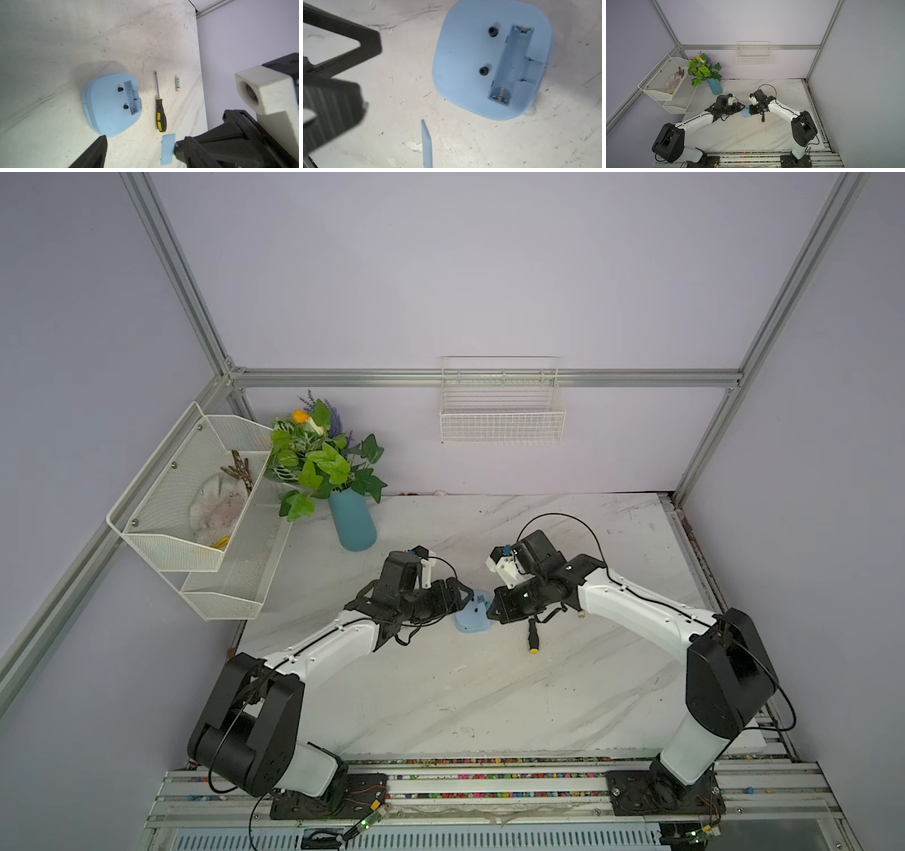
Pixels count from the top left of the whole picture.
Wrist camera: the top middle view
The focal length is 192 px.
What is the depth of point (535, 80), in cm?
14.3
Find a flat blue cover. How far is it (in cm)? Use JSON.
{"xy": [427, 153], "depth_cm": 10.0}
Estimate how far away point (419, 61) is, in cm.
23.3
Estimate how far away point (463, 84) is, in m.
0.166
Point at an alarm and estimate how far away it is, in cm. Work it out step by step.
Position in the image: (470, 61)
Opposite edges: (438, 39), (544, 72)
Span in the image = √((544 - 438)² + (72 - 39)²) = 111 px
Actual span ≈ 9.0 cm
Distance = focal length × actual span / span in the image = 192 × 9.0 / 111 = 15.6 cm
